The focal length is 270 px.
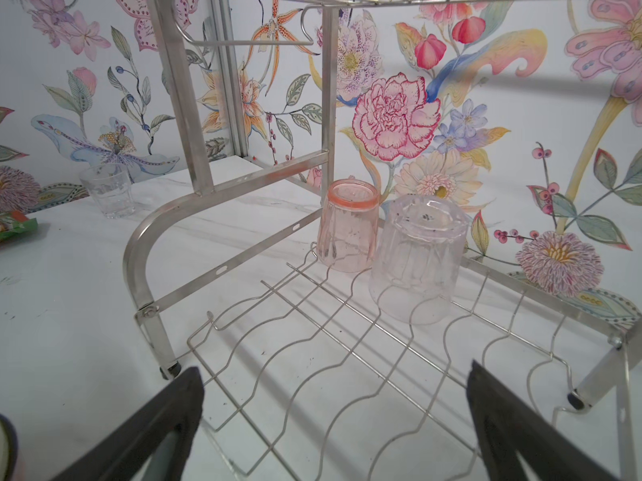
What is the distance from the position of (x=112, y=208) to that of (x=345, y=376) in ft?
1.493

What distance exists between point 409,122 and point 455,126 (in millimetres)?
72

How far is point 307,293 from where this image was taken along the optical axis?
0.351m

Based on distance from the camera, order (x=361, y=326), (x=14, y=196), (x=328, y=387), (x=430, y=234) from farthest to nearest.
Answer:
(x=14, y=196)
(x=361, y=326)
(x=328, y=387)
(x=430, y=234)

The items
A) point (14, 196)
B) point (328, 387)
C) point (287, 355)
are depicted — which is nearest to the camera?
point (328, 387)

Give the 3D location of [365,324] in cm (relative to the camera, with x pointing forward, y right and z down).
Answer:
(31.4, 5.2, 9.0)

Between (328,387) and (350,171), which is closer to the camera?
(328,387)

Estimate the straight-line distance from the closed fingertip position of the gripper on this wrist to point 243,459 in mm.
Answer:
178

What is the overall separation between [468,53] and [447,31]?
0.041m

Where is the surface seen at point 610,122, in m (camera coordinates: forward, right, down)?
(0.277, 0.318, -0.122)

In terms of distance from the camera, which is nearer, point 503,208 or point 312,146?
point 503,208

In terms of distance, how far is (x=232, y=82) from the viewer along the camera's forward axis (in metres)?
0.663

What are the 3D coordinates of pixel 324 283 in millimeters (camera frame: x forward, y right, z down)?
(365, 5, 53)

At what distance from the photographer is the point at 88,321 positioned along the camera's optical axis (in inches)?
12.46

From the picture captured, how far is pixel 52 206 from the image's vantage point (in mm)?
548

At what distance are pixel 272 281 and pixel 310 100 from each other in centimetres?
36.8

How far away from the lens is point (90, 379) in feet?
0.874

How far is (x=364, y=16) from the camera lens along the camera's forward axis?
1.333 feet

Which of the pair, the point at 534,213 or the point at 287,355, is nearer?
the point at 287,355

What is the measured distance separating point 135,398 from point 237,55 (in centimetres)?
66.6

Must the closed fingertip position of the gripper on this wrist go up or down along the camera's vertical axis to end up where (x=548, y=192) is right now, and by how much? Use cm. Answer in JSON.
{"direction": "up", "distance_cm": 10.5}

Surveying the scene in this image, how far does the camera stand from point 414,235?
0.223 meters

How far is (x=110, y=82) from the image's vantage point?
0.531m

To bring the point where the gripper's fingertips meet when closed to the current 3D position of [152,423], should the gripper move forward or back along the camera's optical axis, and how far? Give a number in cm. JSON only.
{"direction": "back", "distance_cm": 2.2}

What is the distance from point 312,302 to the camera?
13.31 inches

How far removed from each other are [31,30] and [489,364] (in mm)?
788

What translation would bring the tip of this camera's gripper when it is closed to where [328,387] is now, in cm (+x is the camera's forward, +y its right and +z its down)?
(16.4, 0.5, 8.3)
